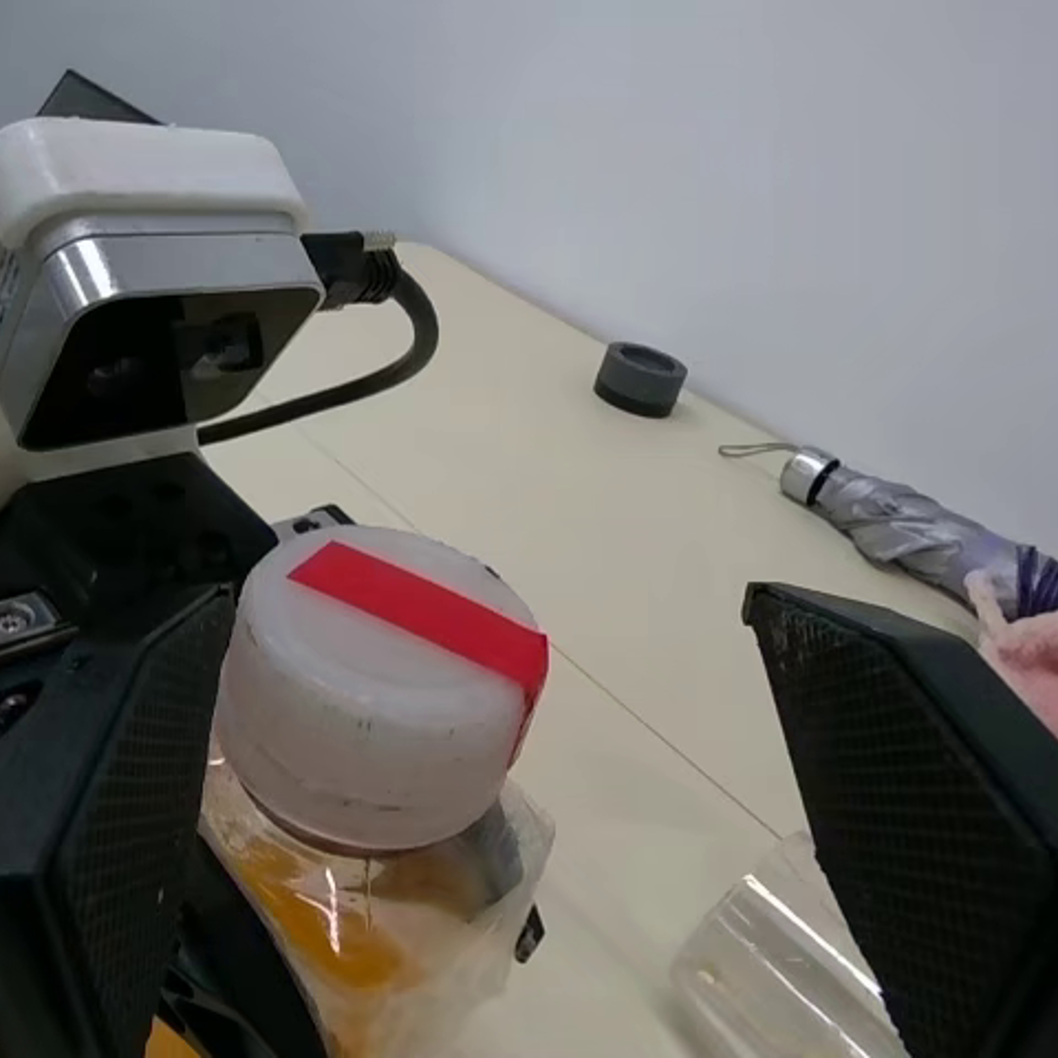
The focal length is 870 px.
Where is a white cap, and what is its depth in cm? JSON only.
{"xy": [362, 732], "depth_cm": 10.4}
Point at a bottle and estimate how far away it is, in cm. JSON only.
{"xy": [373, 827], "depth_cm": 11.1}
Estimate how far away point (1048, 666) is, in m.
0.462
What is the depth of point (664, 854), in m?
0.305
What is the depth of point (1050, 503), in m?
0.579
